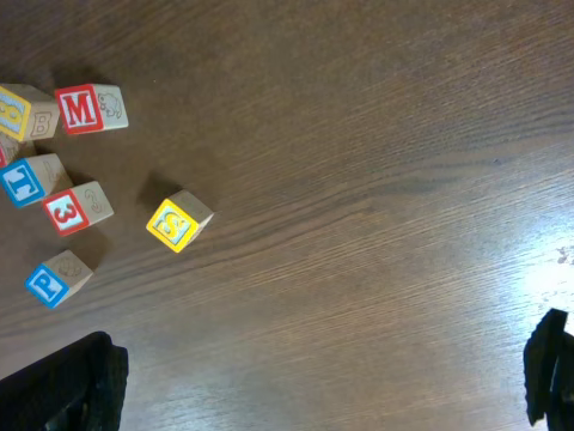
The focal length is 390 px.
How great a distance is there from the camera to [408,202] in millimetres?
279

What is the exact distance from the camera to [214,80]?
0.916 feet

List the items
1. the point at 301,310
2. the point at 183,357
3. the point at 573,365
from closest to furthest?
the point at 573,365 < the point at 301,310 < the point at 183,357

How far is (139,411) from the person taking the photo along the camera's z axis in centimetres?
38.6

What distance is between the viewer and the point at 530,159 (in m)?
0.255

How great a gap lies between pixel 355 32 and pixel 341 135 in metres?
0.068

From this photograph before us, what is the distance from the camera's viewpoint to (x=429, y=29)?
0.245 metres

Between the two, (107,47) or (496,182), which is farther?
(107,47)

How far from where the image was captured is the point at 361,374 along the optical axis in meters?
0.328

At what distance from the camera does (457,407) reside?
0.321m

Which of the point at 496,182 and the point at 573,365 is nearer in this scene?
the point at 573,365

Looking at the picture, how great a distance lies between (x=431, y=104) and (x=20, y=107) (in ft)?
0.933

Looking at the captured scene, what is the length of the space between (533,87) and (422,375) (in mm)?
234

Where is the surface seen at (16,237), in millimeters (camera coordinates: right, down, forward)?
(-238, 19, 351)

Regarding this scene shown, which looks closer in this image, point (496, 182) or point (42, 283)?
point (496, 182)

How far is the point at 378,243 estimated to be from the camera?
0.958 feet

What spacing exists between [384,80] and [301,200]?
0.336ft

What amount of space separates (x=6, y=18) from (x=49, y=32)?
3.4cm

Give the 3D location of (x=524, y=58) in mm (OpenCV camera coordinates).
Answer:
(152, -101, 239)

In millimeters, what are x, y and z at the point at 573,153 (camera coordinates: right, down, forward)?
(192, -41, 249)

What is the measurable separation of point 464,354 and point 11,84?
400 millimetres

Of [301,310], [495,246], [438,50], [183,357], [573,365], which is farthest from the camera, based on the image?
[183,357]

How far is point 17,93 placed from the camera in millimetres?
278
